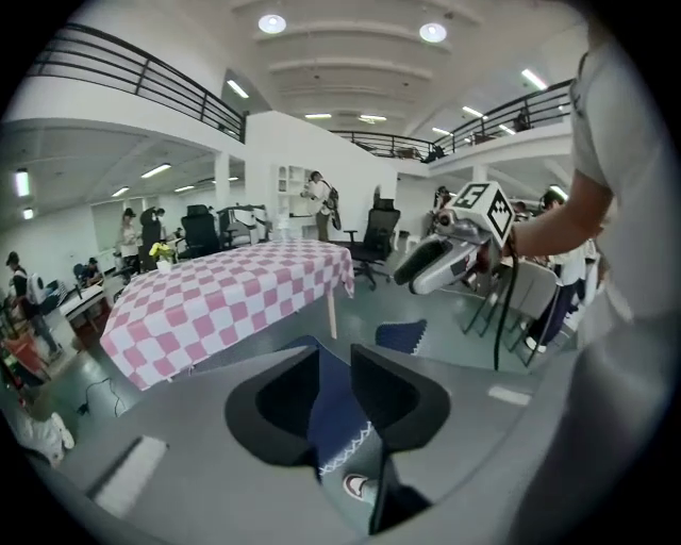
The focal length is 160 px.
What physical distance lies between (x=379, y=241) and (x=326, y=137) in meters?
3.057

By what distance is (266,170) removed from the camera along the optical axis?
333.1 centimetres

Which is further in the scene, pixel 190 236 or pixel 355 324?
pixel 190 236

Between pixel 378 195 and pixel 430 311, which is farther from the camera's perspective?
pixel 378 195

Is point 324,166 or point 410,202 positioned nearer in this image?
point 324,166

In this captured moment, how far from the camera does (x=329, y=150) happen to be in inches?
127.29

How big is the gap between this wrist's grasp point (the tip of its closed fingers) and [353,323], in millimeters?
1407

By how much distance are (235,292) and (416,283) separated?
56.2 centimetres

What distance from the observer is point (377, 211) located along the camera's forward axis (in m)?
2.187

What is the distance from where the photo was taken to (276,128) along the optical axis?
118.43 inches

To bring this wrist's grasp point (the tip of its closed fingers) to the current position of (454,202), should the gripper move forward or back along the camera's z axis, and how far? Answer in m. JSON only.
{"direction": "forward", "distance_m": 0.091}

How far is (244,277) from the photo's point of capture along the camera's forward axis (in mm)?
589

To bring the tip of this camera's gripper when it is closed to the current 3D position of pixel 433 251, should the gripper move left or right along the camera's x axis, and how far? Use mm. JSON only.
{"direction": "right", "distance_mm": 146}

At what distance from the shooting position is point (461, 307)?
63.57 inches

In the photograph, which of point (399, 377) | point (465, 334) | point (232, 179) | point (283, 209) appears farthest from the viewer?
point (232, 179)

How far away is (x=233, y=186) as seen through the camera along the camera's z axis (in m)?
4.181

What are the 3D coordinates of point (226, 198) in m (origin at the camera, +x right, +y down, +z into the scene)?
(-2.428, -1.576, 2.989)

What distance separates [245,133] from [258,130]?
1.379 ft

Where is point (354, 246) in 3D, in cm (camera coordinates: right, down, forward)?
(28.0, -32.9, 227.2)

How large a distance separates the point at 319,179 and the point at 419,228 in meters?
4.191

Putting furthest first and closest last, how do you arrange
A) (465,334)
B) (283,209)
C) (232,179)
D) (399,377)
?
(232,179) → (283,209) → (465,334) → (399,377)

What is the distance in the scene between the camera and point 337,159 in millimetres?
3293

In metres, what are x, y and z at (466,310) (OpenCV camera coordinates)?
(1.546, 0.485, 1.547)

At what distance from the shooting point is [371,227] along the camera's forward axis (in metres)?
2.237

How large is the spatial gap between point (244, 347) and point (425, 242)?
1.395 m

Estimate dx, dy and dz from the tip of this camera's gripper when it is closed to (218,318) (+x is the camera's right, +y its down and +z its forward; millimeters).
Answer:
(-419, 122, 368)

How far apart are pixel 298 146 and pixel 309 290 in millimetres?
3876
